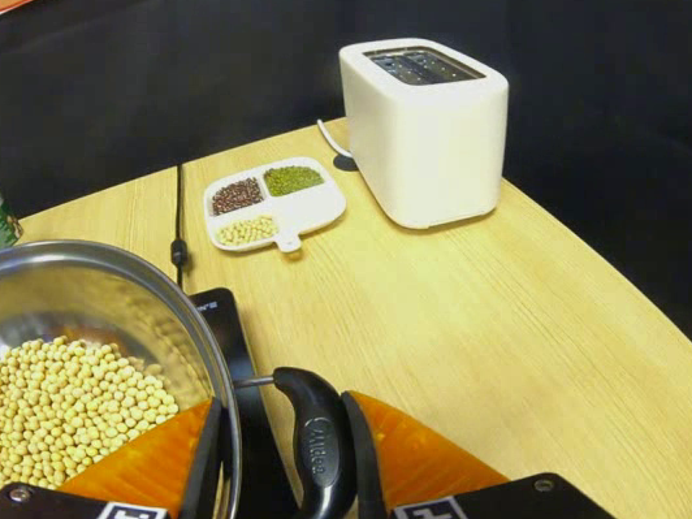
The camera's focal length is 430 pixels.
The range from the camera to the white toaster near <424, 132> is 11.9 inches.
Depth comparison of the spot at pixel <488, 259> and the pot near <12, 301>: the farther is the spot at pixel <488, 259>.
Seen from the camera, the spot at pixel <57, 380> lies at a depth of 7.5 inches.
From the viewpoint of this photo, the spot at pixel <57, 137> is 20.0 inches away.
Looking at the spot at pixel <237, 266> and the spot at pixel <543, 403>, the one further back is the spot at pixel <237, 266>.
Along the camera's viewing axis, the spot at pixel <3, 107> is 17.0 inches out.
The Euclidean distance from the spot at pixel <471, 66> to the white toaster near <424, 132> measures 3.7 inches.
